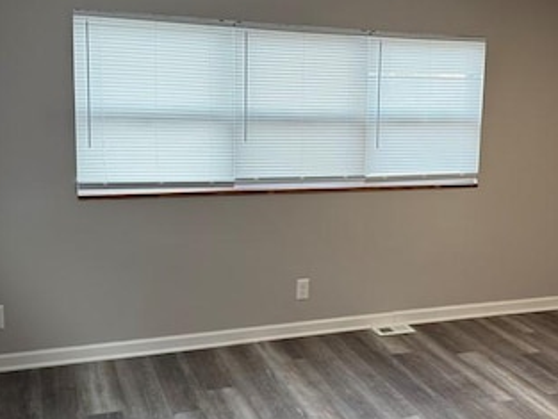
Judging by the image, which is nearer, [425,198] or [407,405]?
[407,405]

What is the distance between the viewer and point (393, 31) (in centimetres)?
432

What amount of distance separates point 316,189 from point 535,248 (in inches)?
64.7

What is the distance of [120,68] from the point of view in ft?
12.9

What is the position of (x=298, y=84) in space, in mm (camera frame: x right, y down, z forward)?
(117, -706, 4219)

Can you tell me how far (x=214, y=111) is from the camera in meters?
4.10

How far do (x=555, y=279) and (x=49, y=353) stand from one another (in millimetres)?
3210

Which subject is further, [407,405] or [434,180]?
[434,180]

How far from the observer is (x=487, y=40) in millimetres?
4478

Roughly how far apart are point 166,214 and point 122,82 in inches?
28.5

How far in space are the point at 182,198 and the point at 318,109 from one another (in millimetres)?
914

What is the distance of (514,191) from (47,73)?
9.39 ft

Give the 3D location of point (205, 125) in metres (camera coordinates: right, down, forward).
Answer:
(-0.38, -0.45, 4.10)

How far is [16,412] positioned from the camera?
3563 mm

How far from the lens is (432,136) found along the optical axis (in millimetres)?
4526

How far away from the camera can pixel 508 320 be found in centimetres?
476

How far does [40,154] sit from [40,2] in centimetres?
73

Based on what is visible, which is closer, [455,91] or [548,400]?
[548,400]

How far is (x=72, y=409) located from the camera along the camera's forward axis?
3.59 meters

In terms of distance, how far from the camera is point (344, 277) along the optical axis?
14.8ft

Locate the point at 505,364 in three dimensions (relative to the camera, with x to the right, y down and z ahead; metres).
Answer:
(1.26, 0.87, 4.04)
